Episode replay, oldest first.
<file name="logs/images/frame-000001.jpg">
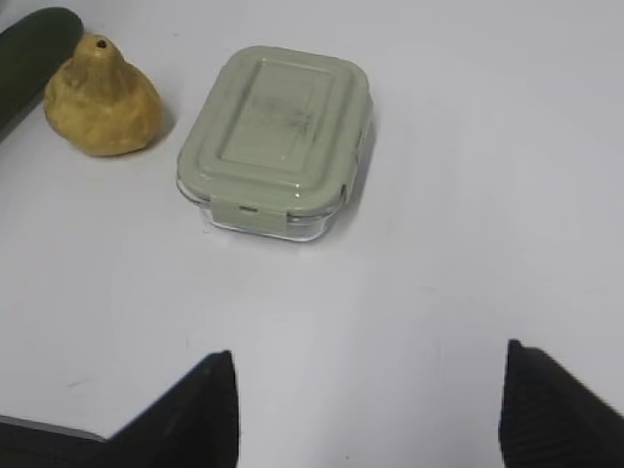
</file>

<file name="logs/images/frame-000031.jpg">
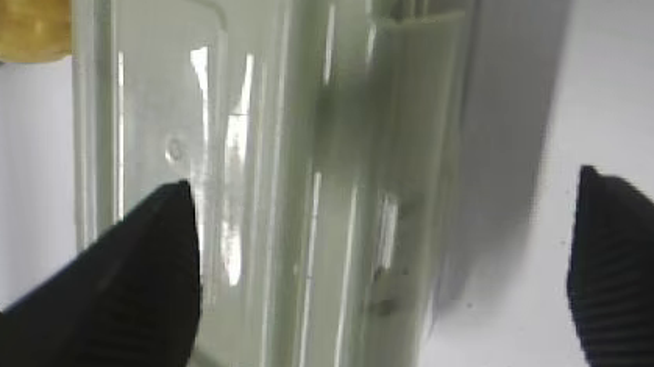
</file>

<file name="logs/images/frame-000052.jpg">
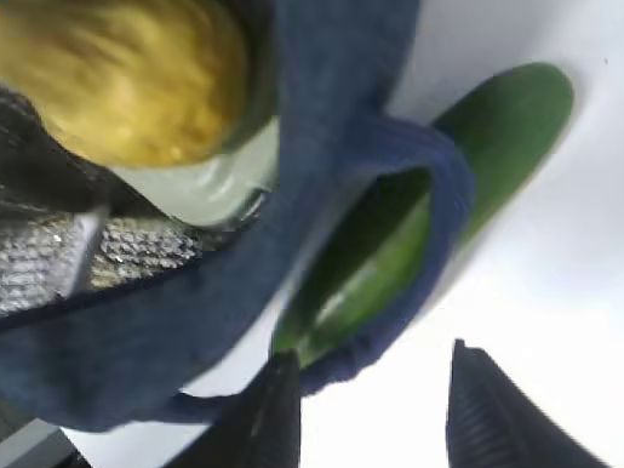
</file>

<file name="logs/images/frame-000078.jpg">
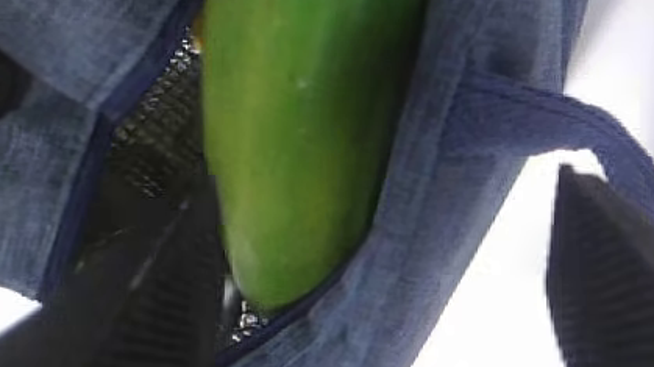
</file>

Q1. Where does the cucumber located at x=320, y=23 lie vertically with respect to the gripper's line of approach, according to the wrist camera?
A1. In the wrist camera image, the vertical offset of the cucumber located at x=320, y=23 from the gripper's pointing line is 0.9 in up.

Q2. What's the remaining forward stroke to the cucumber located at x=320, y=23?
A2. Only counting the approach direction, the cucumber located at x=320, y=23 is forward of the fingertip plane by 1.3 in.

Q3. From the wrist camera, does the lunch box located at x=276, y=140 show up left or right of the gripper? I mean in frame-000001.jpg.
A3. Measured against the claw, the lunch box located at x=276, y=140 lies left.

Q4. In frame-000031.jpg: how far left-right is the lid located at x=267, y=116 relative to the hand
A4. The lateral move that lines the hand up with the lid located at x=267, y=116 is 0.9 in to the left.

